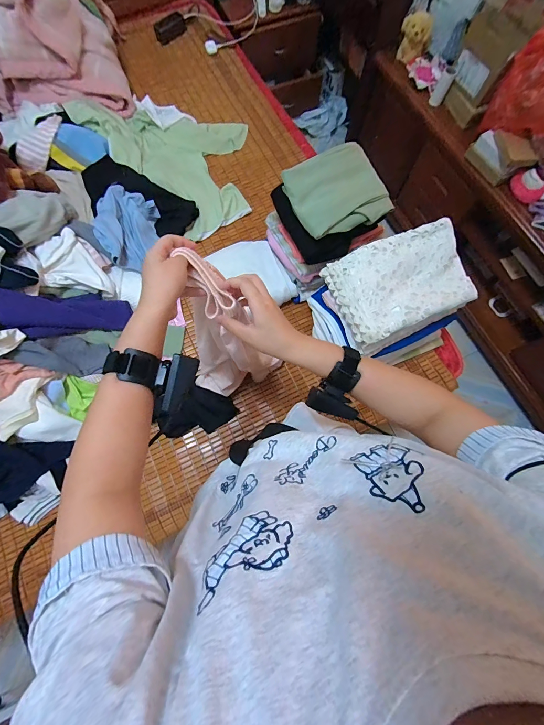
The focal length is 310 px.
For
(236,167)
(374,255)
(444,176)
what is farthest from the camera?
(444,176)

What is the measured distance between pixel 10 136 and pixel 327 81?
1699 mm

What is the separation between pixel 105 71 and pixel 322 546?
1618 mm

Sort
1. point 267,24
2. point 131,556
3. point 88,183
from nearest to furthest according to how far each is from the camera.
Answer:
point 131,556 → point 88,183 → point 267,24

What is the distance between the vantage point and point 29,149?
3.110 feet

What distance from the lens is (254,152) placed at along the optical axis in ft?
3.760

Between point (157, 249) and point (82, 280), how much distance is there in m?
0.600

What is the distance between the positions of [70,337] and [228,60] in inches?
53.83

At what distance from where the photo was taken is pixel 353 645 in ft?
0.497

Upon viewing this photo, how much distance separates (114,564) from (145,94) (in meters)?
1.646

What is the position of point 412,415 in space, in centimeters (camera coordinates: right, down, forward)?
(16.8, 6.3, 37.2)

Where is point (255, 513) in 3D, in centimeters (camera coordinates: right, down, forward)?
(-1.3, 12.2, 25.0)

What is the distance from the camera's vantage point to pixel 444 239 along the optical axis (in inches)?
28.65

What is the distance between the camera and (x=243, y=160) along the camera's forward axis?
44.66 inches

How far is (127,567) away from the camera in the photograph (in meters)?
0.217

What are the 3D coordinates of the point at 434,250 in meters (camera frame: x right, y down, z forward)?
(0.385, -0.268, 0.731)

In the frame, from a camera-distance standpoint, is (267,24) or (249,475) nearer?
(249,475)

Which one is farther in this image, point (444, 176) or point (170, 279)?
point (444, 176)

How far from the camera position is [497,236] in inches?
51.23

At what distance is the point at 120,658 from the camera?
16.6 centimetres

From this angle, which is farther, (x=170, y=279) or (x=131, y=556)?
(x=170, y=279)

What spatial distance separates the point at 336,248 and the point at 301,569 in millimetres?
766

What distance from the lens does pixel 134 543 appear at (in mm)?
239
